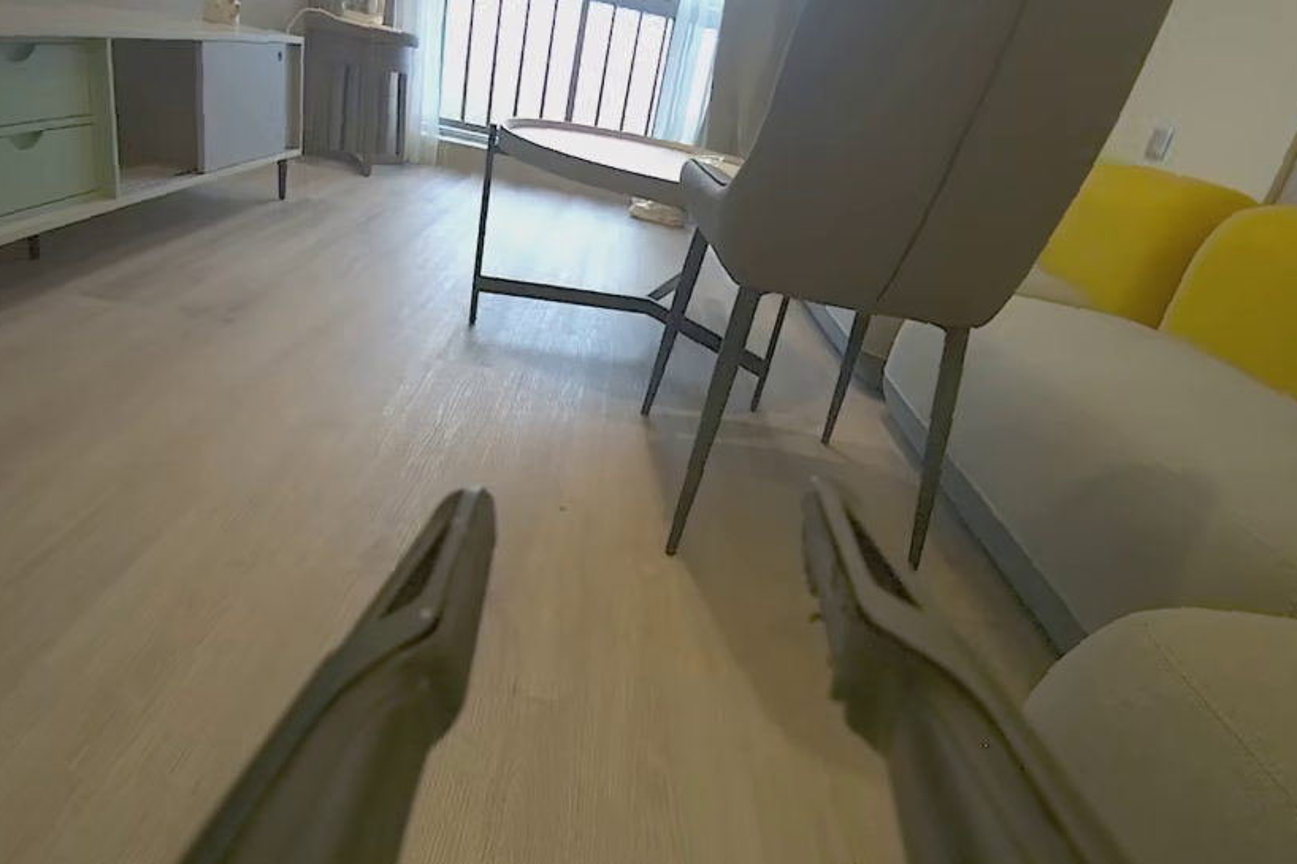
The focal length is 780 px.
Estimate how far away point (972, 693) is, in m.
0.067
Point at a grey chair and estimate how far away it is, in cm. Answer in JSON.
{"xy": [926, 99], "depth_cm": 86.1}
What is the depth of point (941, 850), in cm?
6.3
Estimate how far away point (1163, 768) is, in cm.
52.2
